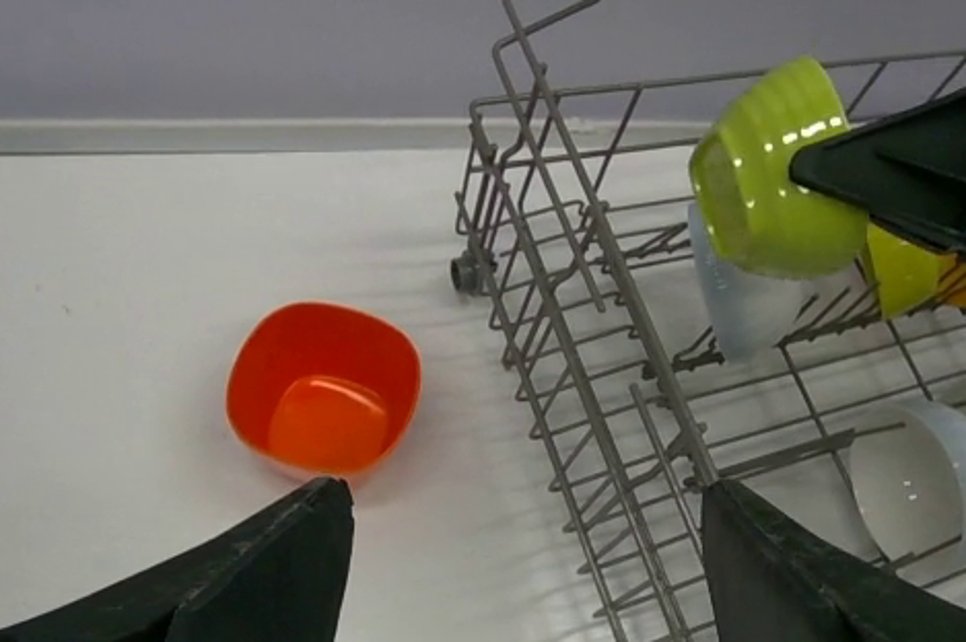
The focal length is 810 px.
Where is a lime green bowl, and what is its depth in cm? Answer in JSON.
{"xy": [775, 227], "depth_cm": 36.9}
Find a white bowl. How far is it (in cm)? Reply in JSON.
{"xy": [932, 478], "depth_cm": 51.9}
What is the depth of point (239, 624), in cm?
9.5
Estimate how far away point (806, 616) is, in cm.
8.6
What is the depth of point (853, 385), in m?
0.660
